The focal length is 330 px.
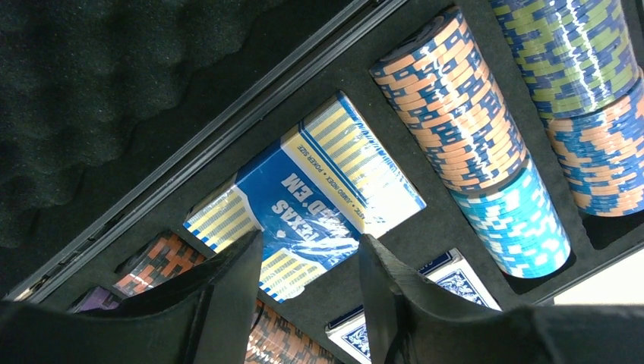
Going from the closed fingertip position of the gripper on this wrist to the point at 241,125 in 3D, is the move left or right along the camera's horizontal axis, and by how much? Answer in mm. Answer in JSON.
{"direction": "left", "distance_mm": 27}

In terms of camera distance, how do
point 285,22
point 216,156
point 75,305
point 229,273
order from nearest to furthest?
point 229,273 < point 285,22 < point 216,156 < point 75,305

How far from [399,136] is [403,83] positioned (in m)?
0.028

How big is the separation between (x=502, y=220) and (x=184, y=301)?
13.9 cm

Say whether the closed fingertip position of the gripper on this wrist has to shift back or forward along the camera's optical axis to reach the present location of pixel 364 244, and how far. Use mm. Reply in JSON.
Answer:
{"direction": "back", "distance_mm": 27}

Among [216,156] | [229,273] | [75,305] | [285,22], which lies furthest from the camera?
[75,305]

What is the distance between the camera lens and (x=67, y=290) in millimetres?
163

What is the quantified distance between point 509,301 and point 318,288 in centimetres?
12.3

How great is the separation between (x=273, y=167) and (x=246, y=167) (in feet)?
0.047

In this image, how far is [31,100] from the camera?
0.102 m

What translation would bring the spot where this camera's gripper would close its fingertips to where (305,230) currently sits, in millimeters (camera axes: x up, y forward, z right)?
(3, 0, -2)

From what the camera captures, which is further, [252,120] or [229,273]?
[252,120]

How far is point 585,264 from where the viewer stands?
19.8cm

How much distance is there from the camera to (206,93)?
127 millimetres

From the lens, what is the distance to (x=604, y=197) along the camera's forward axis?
16.0 centimetres

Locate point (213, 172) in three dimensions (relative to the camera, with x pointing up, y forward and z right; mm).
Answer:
(5, 143, -49)

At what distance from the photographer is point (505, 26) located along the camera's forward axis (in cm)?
12.6

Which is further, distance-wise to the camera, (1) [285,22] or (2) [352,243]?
(2) [352,243]

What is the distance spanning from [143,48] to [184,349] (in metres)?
0.095

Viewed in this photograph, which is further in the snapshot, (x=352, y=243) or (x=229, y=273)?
(x=352, y=243)

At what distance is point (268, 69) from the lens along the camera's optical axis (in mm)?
121

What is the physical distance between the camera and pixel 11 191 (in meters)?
0.129

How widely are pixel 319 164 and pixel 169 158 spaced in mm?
61

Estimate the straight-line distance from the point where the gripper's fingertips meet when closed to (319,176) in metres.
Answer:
0.030

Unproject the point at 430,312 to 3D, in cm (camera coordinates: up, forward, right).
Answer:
(-2.4, 6.1, 2.0)

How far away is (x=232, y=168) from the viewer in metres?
0.144

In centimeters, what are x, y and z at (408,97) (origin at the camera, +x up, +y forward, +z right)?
(3.3, 12.5, 3.1)
